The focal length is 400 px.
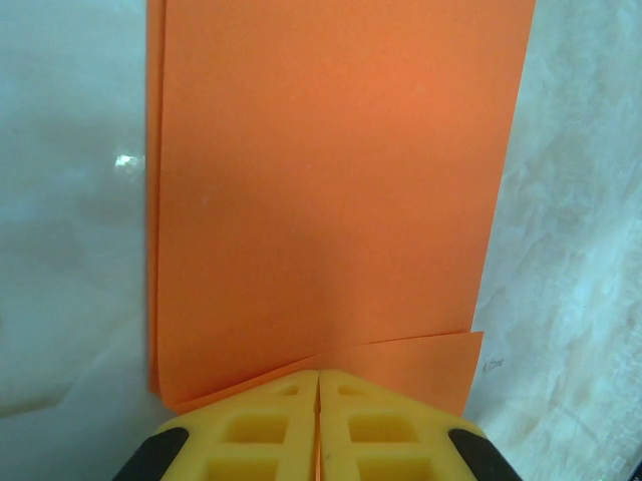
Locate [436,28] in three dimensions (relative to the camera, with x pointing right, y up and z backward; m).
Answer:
(0.029, 0.051, -0.093)

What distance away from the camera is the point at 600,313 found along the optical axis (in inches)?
8.24

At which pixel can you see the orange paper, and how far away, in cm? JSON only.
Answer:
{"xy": [330, 180], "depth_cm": 8.5}

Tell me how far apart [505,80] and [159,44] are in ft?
0.322

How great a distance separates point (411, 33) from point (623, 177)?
0.164 meters

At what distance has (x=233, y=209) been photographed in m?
0.073

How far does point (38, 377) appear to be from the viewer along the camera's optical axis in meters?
0.061

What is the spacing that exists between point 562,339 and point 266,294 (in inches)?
6.53

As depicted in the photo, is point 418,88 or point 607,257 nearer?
point 418,88

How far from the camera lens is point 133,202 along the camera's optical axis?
2.51 inches

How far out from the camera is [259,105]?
0.238ft

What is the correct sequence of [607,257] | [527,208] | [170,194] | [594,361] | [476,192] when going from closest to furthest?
[170,194], [476,192], [527,208], [607,257], [594,361]

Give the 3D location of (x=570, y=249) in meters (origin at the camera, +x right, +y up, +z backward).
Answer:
(0.110, -0.002, -0.169)

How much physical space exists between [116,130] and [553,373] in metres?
0.206

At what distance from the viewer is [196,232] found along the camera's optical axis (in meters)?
0.070

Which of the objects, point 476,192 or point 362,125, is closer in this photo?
point 362,125

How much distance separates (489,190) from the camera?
122 mm

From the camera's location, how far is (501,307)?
5.58 inches
